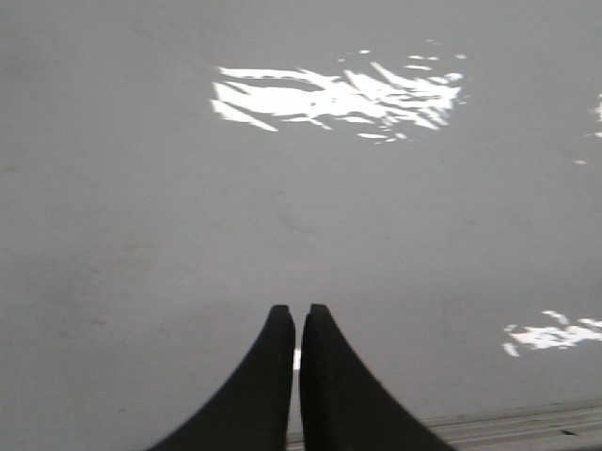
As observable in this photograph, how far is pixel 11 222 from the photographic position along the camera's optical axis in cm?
18.0

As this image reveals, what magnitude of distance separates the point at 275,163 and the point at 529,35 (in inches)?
6.17

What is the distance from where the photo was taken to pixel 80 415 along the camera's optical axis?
6.71 inches

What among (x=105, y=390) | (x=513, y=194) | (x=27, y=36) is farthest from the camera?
(x=513, y=194)

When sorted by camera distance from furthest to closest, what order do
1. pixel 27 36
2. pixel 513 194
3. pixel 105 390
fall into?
pixel 513 194 > pixel 27 36 > pixel 105 390

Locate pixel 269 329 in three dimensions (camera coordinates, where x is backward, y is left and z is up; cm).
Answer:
(-9.7, 0.7, -2.6)

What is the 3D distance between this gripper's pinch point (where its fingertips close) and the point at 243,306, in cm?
7.7

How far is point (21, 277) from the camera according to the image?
0.177m

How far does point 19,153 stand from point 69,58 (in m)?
0.045

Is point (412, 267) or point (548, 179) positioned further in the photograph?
point (548, 179)

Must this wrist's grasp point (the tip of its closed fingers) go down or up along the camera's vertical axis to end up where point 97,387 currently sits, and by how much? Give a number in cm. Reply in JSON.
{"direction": "down", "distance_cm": 3.4}

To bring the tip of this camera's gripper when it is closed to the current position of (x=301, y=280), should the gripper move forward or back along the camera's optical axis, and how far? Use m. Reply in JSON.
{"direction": "forward", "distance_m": 0.080}

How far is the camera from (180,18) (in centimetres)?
20.9

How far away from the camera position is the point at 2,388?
0.550 ft

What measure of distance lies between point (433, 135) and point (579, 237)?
86 millimetres

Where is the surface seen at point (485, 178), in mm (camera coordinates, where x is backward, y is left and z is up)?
(-223, -88, 14)

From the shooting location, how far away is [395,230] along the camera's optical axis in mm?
208

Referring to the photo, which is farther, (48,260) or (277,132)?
(277,132)

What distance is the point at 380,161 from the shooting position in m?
0.214

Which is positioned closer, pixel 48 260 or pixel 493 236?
pixel 48 260

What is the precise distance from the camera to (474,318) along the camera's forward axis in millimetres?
205

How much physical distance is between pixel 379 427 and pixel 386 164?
0.158 meters

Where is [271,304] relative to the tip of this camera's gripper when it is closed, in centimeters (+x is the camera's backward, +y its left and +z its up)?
(-7.6, 1.2, -0.8)

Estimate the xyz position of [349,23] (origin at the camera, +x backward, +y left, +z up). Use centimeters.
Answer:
(-22.5, -2.3, 8.8)

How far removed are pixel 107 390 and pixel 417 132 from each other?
170mm

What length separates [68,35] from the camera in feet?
0.648

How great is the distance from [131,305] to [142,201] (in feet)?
0.137
